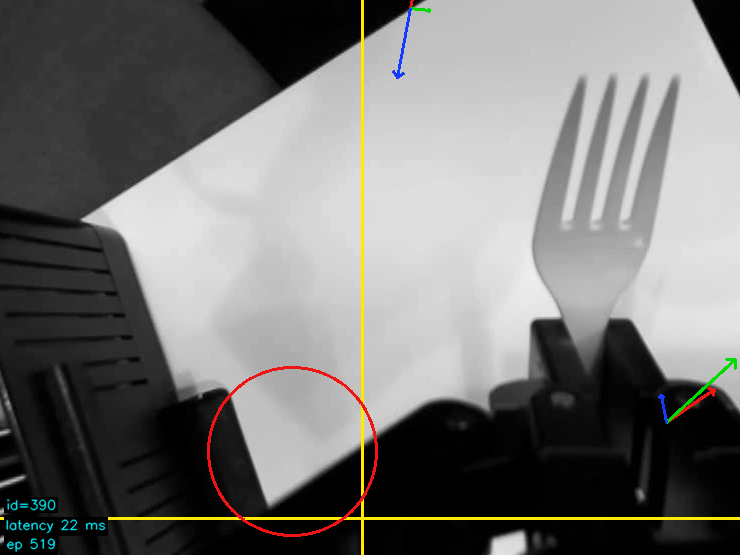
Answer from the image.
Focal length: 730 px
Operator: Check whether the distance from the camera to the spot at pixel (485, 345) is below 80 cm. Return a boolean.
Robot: true
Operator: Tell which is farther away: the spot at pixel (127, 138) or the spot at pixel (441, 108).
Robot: the spot at pixel (127, 138)
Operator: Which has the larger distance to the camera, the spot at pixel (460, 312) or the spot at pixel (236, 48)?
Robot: the spot at pixel (236, 48)
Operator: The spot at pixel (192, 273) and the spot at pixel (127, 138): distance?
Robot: 34.2 cm
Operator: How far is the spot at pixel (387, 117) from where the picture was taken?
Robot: 34.3 cm
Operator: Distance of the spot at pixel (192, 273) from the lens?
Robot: 35.2 cm
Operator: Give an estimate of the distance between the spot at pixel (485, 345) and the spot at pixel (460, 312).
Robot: 1.9 cm
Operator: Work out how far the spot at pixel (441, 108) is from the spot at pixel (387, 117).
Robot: 2.5 cm
